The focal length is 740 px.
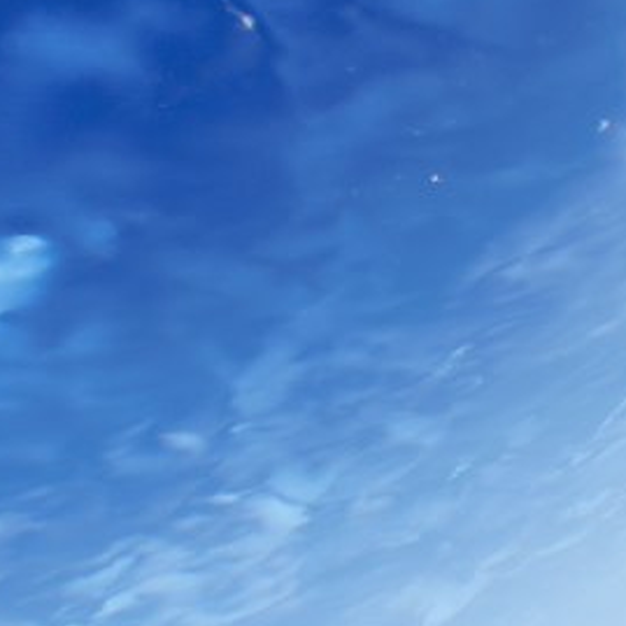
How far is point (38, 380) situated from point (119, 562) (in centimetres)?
703

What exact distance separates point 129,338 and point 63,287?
153 centimetres

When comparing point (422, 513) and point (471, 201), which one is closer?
point (471, 201)

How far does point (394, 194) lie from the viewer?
10.8 m

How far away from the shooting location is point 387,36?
8.51 m

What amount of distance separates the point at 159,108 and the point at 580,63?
18.9 feet

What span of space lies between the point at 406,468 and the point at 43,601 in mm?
8040

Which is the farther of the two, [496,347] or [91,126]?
[496,347]

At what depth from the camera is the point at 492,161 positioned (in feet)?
35.8

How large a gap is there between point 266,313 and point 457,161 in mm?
3840

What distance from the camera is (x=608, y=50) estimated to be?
31.9 ft

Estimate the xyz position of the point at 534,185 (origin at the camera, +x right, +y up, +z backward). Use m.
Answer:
(3.66, 2.11, -11.72)

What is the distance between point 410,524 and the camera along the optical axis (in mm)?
22610

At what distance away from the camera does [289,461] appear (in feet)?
54.4

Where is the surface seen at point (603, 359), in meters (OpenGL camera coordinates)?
(7.48, -1.20, -18.42)

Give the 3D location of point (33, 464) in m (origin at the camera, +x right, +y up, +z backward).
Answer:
(-4.22, -2.24, -13.38)

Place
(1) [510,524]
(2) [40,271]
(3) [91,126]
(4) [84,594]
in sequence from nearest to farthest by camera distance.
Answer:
(3) [91,126]
(2) [40,271]
(4) [84,594]
(1) [510,524]

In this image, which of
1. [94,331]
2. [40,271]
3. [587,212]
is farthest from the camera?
[587,212]

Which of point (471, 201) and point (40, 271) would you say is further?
point (471, 201)

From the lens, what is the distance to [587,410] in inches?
820

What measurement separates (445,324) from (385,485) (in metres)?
6.61

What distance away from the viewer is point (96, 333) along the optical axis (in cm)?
1128

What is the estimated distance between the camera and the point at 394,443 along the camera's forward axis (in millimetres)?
17756
